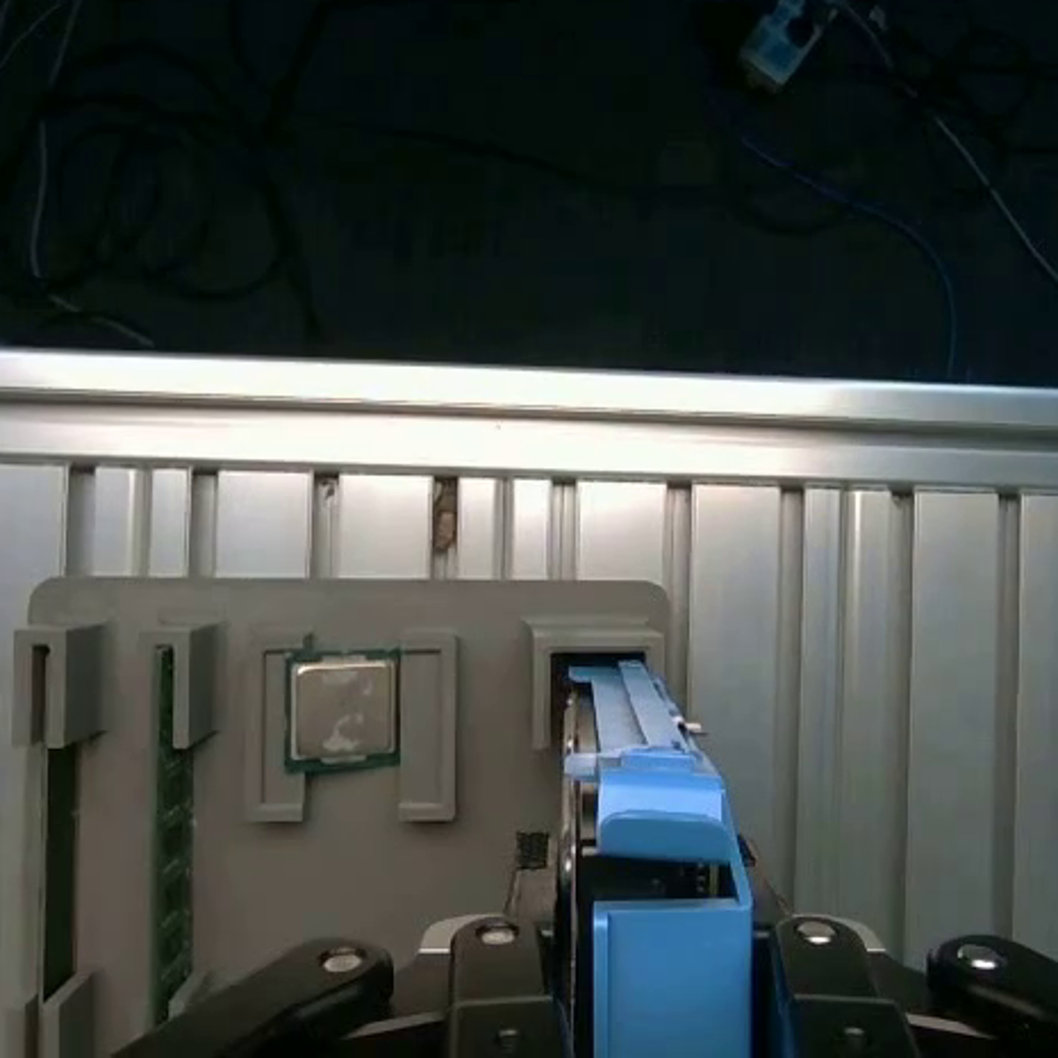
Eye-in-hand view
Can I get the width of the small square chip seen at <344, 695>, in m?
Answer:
In reality, the small square chip seen at <344, 695> is 0.033 m wide.
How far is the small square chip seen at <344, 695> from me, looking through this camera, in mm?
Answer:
Seen from the camera, the small square chip seen at <344, 695> lies at a depth of 287 mm.
